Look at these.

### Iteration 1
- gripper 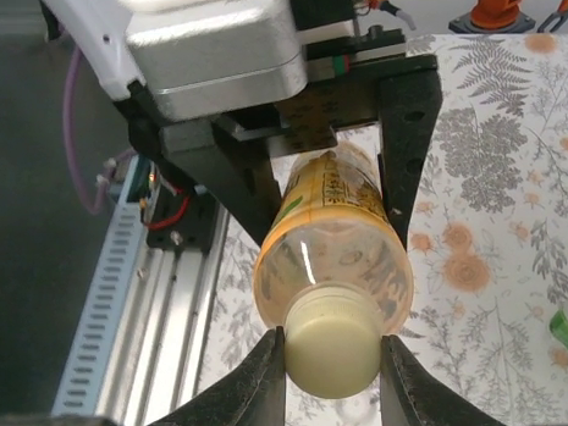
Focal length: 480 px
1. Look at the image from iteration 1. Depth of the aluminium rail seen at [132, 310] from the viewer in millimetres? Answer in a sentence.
The camera is 488 millimetres from the aluminium rail seen at [132, 310].

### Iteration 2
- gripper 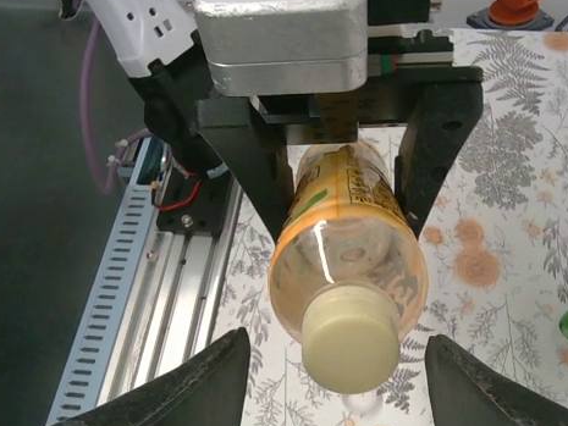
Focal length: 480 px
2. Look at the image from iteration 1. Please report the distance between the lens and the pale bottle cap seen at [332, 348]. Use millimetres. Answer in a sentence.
It's roughly 137 millimetres from the lens.
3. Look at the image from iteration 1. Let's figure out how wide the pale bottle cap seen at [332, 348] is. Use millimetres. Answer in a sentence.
My estimate is 27 millimetres.
